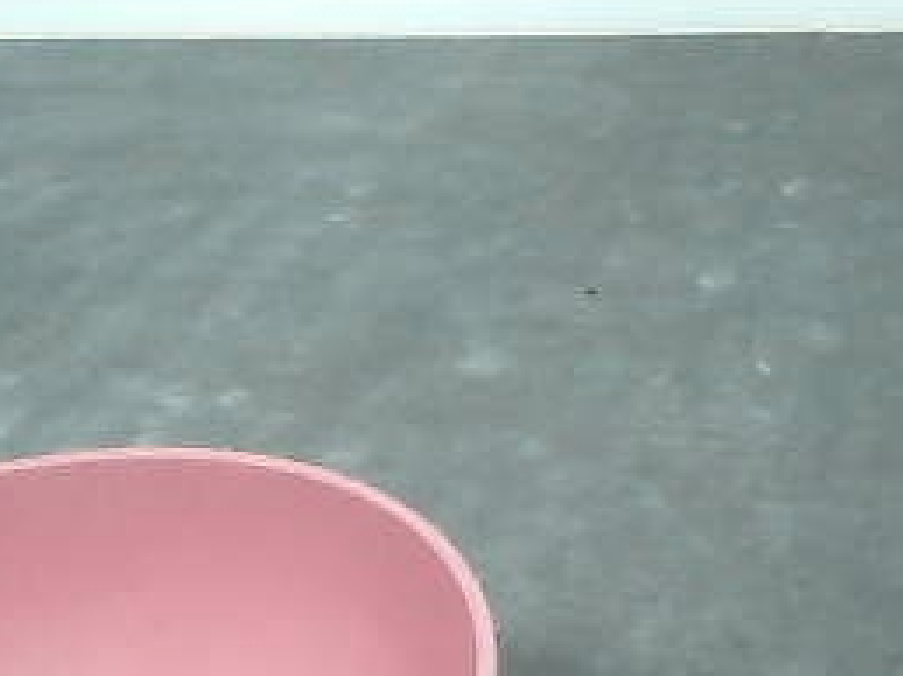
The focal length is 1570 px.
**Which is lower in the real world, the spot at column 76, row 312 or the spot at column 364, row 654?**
The spot at column 76, row 312.

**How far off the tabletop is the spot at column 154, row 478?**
2.7 in.

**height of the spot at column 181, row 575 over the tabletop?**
2.0 in.

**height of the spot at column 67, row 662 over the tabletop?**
1.4 in.

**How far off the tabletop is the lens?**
8.6 in.

